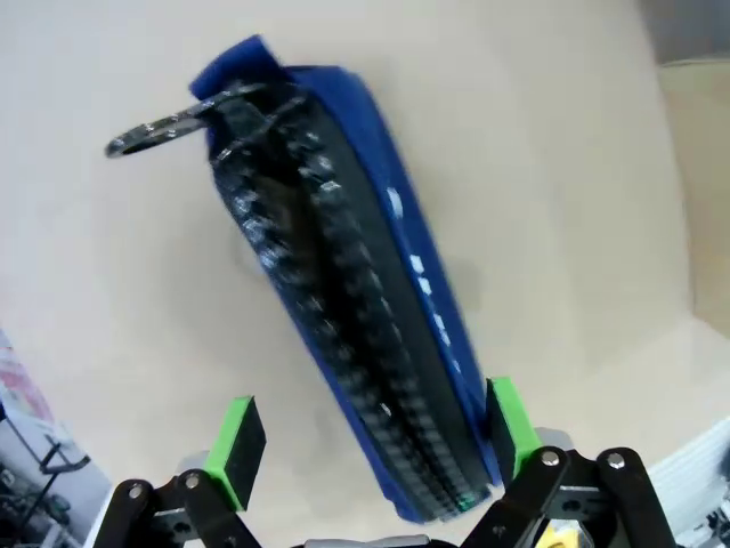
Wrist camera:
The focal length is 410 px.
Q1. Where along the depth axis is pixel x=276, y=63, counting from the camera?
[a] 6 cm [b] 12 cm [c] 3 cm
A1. b

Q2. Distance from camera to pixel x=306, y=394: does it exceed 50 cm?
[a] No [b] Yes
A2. a

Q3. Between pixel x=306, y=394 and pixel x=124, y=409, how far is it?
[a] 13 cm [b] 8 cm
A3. a

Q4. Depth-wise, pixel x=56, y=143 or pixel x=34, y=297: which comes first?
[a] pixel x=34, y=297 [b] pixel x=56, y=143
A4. b

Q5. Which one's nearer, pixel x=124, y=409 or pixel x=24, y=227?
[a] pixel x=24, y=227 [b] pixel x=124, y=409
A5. a

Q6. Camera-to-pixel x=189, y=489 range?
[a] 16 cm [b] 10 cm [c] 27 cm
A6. b

